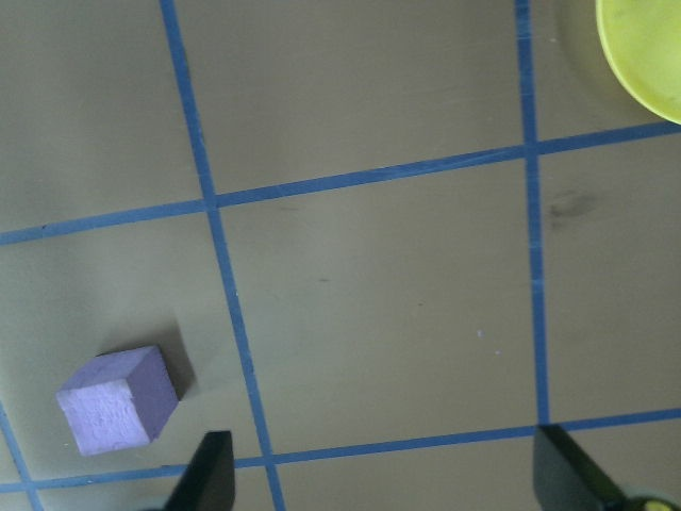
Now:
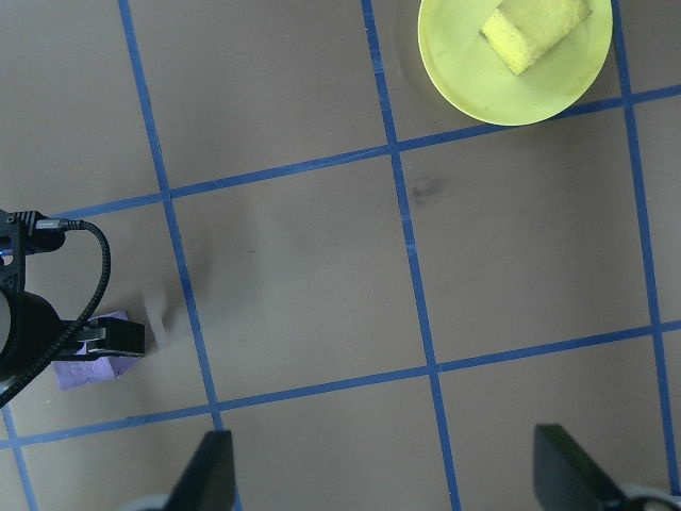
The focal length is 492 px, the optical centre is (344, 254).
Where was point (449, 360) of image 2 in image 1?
[568, 419]
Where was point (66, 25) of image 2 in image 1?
out of view
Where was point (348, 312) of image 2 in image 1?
[446, 359]
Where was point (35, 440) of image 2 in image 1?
[53, 484]
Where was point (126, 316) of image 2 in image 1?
[159, 353]
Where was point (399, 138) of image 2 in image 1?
[540, 137]
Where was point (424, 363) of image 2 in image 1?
[534, 422]
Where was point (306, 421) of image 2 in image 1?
[382, 479]
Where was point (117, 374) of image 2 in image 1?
[152, 437]
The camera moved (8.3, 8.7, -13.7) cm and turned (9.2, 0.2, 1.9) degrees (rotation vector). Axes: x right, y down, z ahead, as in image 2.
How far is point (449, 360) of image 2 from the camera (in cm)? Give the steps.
In image 1: (568, 419)
Lens distortion: small
With the camera's turn undone = (568, 419) rotated by (-9.2, -0.2, -1.9) degrees = (589, 504)
Disparity in y = 504 − 360 = 144 px
Pixels from centre = 504 − 254 = 250 px
Depth = (focal length × move down − pixels from centre × move ahead) / disparity = (492 × 8.7 − 250 × (-13.7)) / 144 = (4280.4 − (-3425)) / 144 = 7705.4 / 144 = 53.5 cm
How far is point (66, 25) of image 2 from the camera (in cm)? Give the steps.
In image 1: out of view, so can't triangulate
Estimated depth ≈ 50.2 cm
